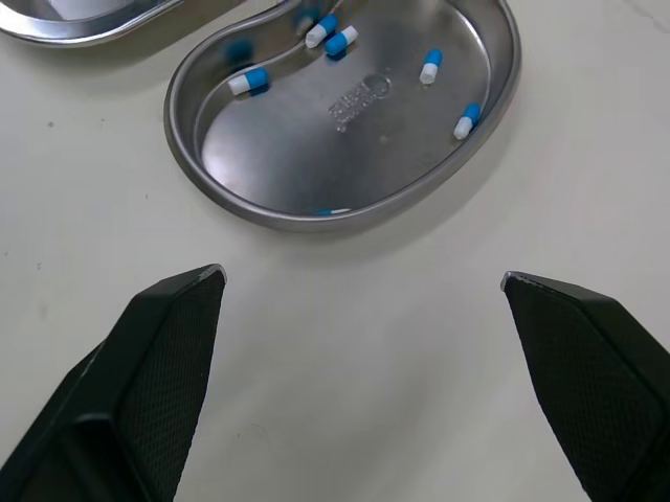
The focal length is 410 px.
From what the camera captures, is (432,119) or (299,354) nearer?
(299,354)

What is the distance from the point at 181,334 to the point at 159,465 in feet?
0.07

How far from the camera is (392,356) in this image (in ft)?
0.51

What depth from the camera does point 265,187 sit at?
0.18m

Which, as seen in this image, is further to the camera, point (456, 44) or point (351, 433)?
point (456, 44)

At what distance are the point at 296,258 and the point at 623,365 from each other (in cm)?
12.6

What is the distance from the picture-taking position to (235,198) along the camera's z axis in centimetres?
15.3

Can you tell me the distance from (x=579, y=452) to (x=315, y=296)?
10.8 cm

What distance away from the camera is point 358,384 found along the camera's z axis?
0.502 feet

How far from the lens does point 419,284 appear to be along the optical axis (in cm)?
16.9

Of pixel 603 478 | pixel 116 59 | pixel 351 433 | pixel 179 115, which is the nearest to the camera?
pixel 603 478

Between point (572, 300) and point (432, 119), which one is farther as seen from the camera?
point (432, 119)

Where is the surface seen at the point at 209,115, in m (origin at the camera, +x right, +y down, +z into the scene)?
(-0.058, -0.064, 0.187)

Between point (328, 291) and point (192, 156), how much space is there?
0.08 metres

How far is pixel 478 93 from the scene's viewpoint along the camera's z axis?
0.20 metres

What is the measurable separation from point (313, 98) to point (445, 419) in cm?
15.1

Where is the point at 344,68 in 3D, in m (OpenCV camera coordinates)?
(0.005, -0.092, 0.202)

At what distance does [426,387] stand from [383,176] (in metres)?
0.09

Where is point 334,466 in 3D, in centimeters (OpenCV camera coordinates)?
(0.0, 7.3, 14.0)

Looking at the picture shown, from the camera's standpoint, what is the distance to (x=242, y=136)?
186 millimetres

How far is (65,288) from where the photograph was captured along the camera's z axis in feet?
0.54

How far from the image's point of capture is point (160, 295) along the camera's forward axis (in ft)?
0.24

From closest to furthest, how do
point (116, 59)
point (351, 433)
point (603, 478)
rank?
point (603, 478)
point (351, 433)
point (116, 59)
